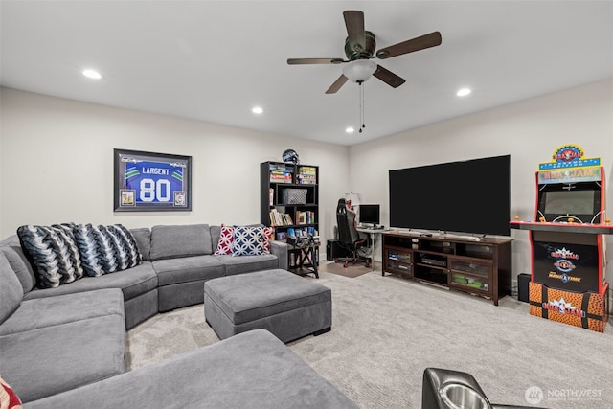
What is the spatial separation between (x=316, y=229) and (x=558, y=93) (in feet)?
12.5

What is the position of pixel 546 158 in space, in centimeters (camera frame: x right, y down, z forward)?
(287, -55, 311)

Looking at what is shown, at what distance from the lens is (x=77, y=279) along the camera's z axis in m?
2.30

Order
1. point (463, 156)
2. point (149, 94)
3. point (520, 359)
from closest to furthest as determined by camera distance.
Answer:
point (520, 359), point (149, 94), point (463, 156)

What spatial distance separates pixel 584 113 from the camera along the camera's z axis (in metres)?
2.83

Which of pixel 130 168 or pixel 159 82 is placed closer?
pixel 159 82

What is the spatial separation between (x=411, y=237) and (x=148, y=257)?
11.7 feet

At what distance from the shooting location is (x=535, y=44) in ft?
6.91

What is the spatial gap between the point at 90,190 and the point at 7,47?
158 cm

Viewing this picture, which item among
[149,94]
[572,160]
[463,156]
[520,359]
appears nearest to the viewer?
[520,359]

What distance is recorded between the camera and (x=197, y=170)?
12.9 feet

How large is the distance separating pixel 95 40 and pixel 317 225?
3.81 m

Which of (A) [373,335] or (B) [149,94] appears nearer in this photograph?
(A) [373,335]

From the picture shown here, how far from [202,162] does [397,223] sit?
10.7 ft

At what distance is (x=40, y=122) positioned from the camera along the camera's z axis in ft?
9.60

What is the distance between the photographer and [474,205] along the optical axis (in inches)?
132

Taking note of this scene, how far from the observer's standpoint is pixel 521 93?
3.04m

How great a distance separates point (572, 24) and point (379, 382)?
2.85m

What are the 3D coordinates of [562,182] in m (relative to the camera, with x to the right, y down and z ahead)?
(2.49, -0.21, 2.52)

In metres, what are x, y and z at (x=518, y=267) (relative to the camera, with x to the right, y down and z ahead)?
(2.71, 0.81, 3.32)

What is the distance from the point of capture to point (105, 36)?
6.49 ft

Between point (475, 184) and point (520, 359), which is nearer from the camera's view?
point (520, 359)

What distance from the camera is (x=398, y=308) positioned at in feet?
9.32
